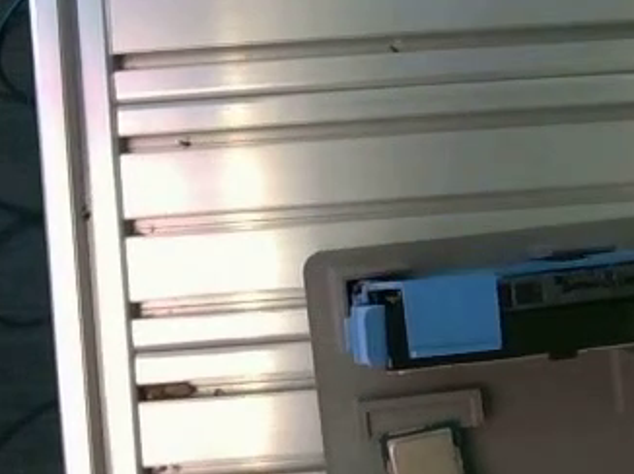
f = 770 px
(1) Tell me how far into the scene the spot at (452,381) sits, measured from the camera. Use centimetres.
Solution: 35.7 centimetres.
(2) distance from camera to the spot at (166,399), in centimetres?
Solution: 37.5 centimetres.
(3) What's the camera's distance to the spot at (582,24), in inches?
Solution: 14.6 inches.
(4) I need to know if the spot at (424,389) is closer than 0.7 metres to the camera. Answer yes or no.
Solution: Yes.
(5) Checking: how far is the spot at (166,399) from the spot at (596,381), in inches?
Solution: 8.1 inches.
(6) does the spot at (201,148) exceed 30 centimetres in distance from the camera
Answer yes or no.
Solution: Yes.
